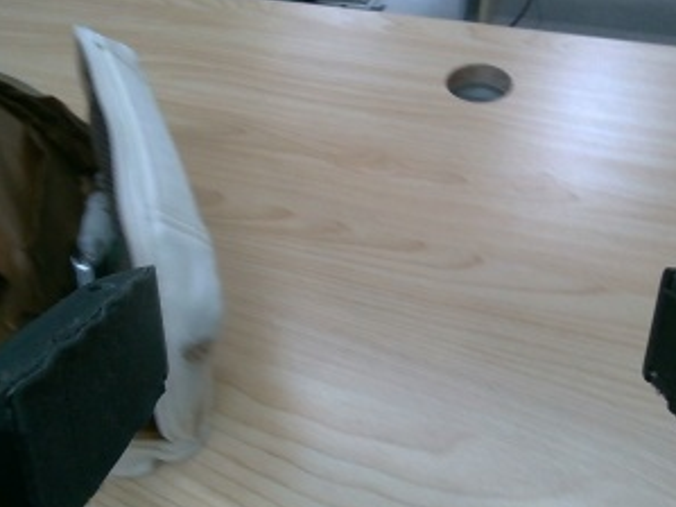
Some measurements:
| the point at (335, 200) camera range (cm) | 31.1 |
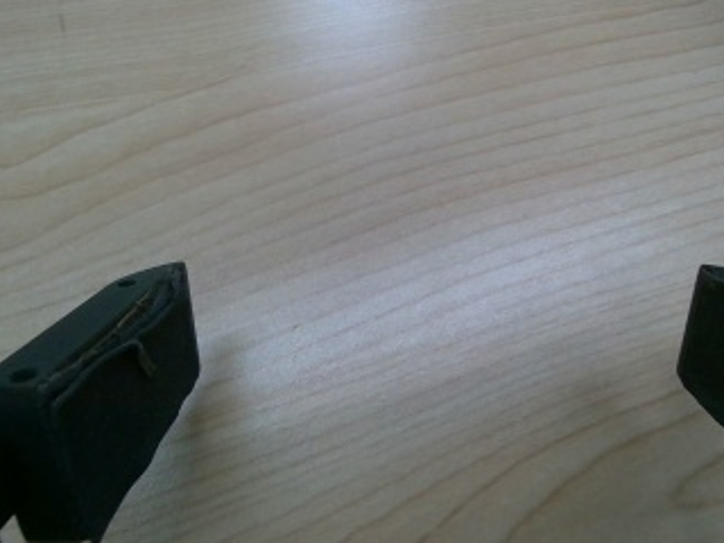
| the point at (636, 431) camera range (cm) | 9.9 |
